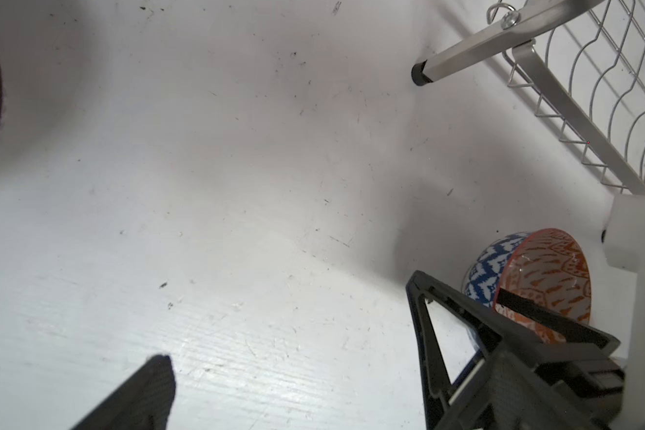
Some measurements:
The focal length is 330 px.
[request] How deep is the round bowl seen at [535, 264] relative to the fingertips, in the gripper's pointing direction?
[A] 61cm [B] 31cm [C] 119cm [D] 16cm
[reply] [D]
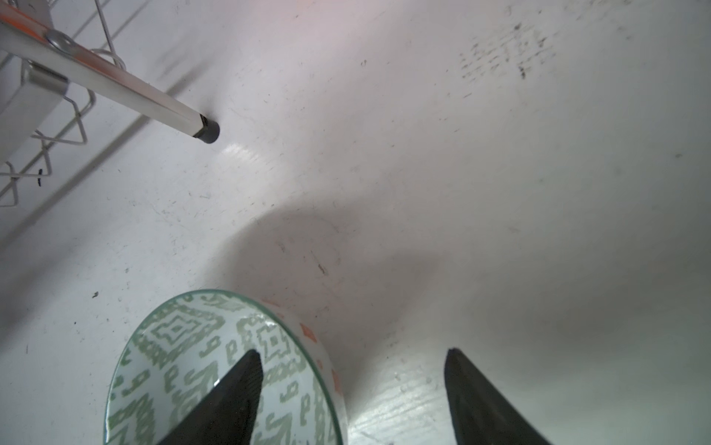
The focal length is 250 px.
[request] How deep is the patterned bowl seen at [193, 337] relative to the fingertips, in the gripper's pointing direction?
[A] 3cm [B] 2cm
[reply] [A]
